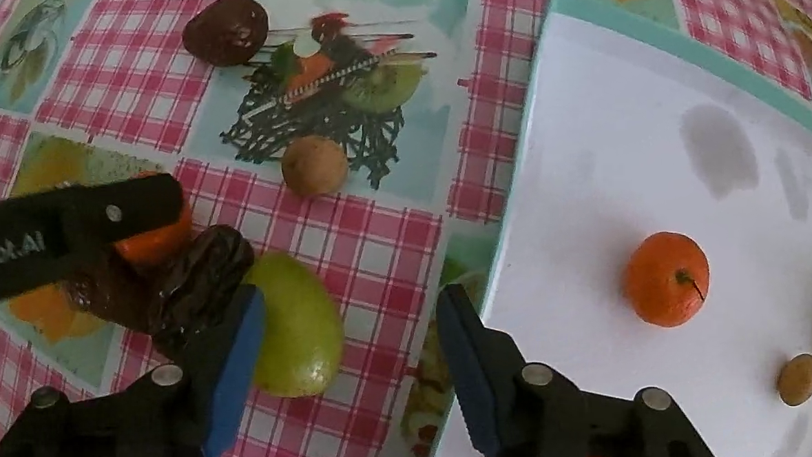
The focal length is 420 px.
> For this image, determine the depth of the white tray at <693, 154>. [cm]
Approx. 15.1 cm.
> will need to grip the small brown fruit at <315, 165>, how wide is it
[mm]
Approx. 26 mm.
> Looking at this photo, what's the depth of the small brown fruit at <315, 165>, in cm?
Approx. 15.7 cm.
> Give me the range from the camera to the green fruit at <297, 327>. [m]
Approx. 0.129 m.
